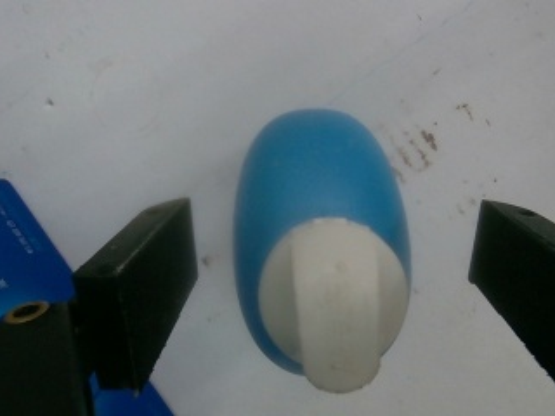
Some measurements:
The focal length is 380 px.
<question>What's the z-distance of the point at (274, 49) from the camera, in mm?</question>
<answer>262 millimeters</answer>
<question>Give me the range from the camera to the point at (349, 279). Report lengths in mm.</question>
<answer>74 millimeters</answer>
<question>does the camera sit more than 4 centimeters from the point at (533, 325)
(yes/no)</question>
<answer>Yes</answer>
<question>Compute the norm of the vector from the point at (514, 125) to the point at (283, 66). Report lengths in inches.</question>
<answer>6.7 inches</answer>
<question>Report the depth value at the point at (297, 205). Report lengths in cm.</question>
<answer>9.3 centimeters</answer>
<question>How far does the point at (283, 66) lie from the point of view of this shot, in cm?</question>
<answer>26.3 centimeters</answer>
